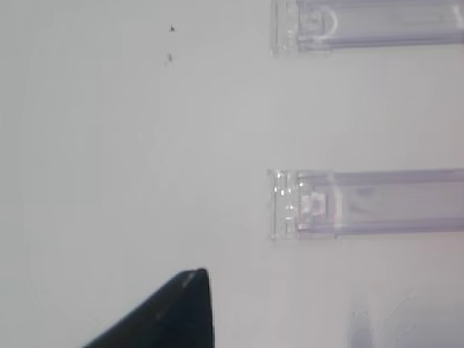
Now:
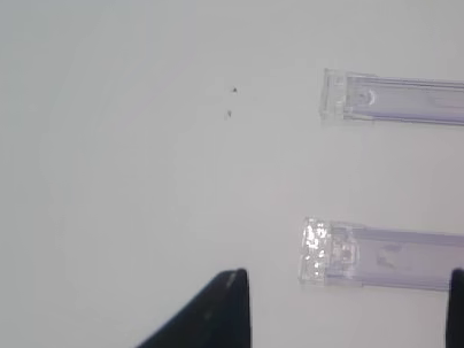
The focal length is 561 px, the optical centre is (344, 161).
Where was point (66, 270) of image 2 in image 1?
[15, 254]
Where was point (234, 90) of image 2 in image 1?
[171, 28]
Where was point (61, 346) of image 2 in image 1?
[24, 335]
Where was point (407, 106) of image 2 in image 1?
[366, 28]
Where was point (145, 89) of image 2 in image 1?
[70, 39]
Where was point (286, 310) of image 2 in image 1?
[258, 270]
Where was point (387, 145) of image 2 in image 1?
[348, 76]
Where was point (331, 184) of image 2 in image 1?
[291, 127]
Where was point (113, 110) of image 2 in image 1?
[38, 69]
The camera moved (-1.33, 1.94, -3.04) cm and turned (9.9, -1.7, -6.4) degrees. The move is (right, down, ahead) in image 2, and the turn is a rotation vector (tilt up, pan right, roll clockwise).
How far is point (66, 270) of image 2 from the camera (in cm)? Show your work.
Same point in image 1: (15, 254)
Lens distortion: small
Without the rotation = (15, 254) rotated by (-9.9, 1.7, 6.4) degrees = (11, 317)
Parallax in x = 11 - 66 = -55 px
Pixels from centre = 11 - 344 = -333 px
Depth = (focal length * move right - pixels from centre * move ahead) / parallax = (561 * (-1.33) - (-333) * (-3.04)) / (-55) = (-746.13 - 1012.32) / (-55) = -1758.45 / (-55) = 32.0 cm
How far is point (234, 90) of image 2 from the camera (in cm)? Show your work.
Same point in image 1: (171, 28)
Lens distortion: small
Without the rotation = (171, 28) rotated by (-9.9, 1.7, 6.4) degrees = (204, 111)
Parallax in x = 204 - 234 = -30 px
Pixels from centre = 204 - 344 = -140 px
Depth = (focal length * move right - pixels from centre * move ahead) / parallax = (561 * (-1.33) - (-140) * (-3.04)) / (-30) = (-746.13 - 425.6) / (-30) = -1171.73 / (-30) = 39.1 cm
